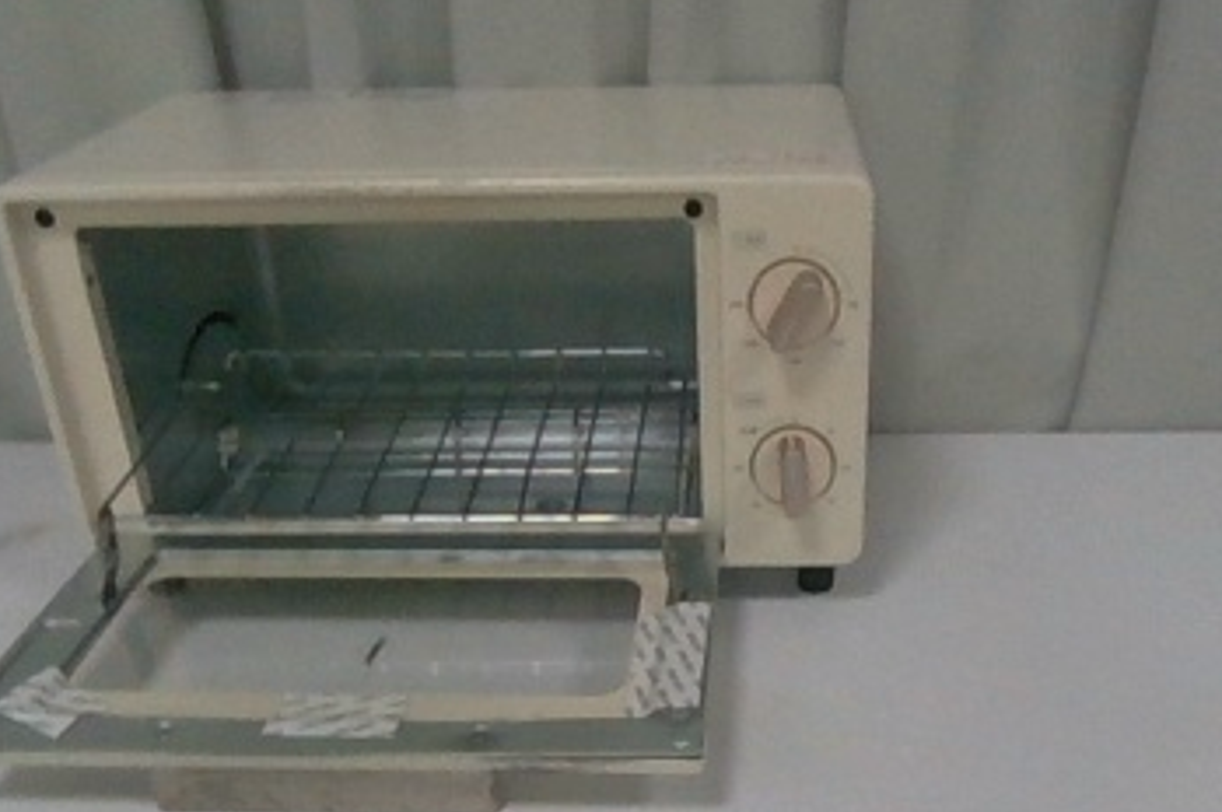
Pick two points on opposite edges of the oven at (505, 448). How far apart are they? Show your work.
Physical size ≈ 35.3 cm
Edge pixels: (57, 448), (863, 448)
Size in the image = 863 − 57 = 806 px
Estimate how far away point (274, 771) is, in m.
0.521
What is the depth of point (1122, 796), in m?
0.537
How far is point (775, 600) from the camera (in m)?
0.674
